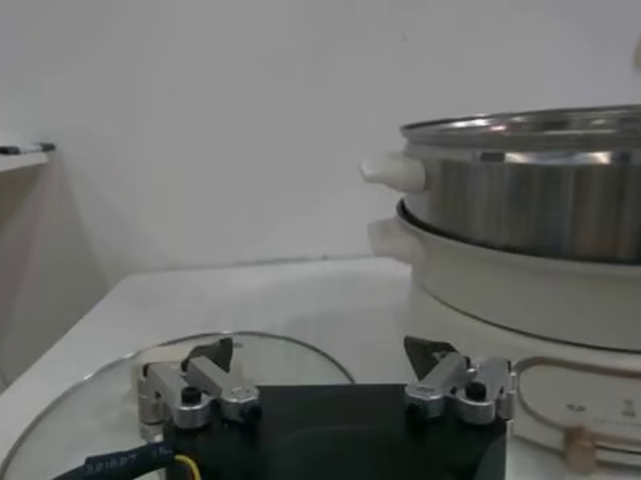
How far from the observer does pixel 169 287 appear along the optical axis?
63.2 cm

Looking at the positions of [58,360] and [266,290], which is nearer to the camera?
[58,360]

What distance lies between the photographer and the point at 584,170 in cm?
24.0

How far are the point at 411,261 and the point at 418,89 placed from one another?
0.372 meters

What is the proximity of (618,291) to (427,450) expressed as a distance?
0.600 feet

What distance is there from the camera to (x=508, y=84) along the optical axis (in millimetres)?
634

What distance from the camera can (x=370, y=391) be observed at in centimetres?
17.0

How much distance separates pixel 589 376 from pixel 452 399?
16.6 cm

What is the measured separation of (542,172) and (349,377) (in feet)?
0.784

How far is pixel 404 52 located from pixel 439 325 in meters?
0.433

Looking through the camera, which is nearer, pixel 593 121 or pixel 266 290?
pixel 593 121

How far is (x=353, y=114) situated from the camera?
0.643 meters

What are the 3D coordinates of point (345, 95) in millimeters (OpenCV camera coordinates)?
(35, -212, 635)

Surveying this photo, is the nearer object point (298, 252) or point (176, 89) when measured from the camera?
point (176, 89)

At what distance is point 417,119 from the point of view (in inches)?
25.48

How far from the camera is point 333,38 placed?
0.611 m

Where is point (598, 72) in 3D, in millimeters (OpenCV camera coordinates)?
(397, -240, 632)

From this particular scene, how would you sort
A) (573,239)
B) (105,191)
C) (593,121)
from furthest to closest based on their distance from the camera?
(105,191) → (593,121) → (573,239)

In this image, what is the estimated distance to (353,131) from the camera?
25.60 inches

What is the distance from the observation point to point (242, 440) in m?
0.142

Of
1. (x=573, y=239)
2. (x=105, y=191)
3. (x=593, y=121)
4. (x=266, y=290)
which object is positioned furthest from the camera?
(x=105, y=191)

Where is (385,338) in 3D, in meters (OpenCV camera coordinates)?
(0.070, 0.106, 0.466)

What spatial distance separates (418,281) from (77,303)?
2.037 feet
